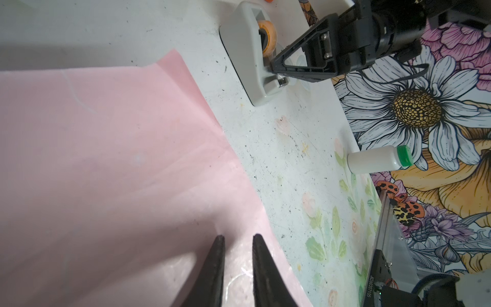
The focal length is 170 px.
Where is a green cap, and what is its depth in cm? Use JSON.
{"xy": [403, 149], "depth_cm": 34.7}
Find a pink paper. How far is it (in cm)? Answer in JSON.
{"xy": [125, 183], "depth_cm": 8.1}
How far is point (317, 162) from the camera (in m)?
0.33
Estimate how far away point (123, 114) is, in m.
0.08
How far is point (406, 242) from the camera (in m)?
0.56
